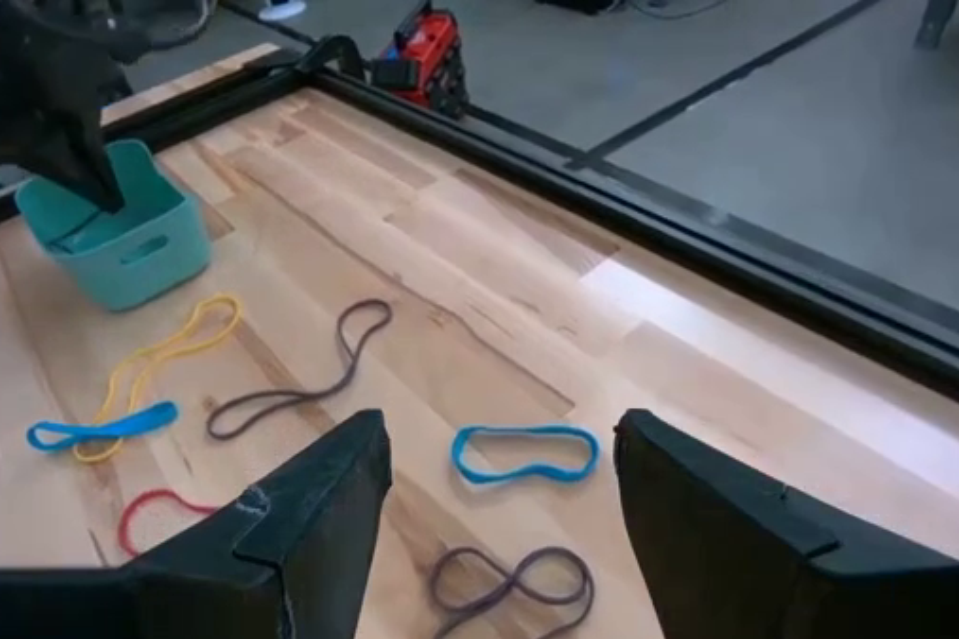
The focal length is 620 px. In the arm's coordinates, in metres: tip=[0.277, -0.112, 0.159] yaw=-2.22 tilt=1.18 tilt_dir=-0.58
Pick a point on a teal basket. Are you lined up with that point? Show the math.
Teal basket: pixel (135, 252)
Going straight down, the gripper lands: below the picture
Error right in the picture ≈ -0.248 m
Error up in the picture ≈ 0.274 m
Picture right, in the arm's axes = (cos(yaw), sin(yaw)) = (cos(-2.22), sin(-2.22)) = (-0.605, -0.797)
Picture up, in the arm's axes = (-sin(yaw), cos(yaw)) = (0.797, -0.605)
Move = error right * picture right + error up * picture up = -0.248 * (-0.605, -0.797) + 0.274 * (0.797, -0.605) = (0.368, 0.032) m
Target = tip + move = (0.277, -0.112) + (0.368, 0.032) = (0.645, -0.080) m
Distance to move = sqrt(0.368^2 + 0.032^2) = 0.369 m
Lined up (within 0.02 m)? 0.369 >= 0.02, so no
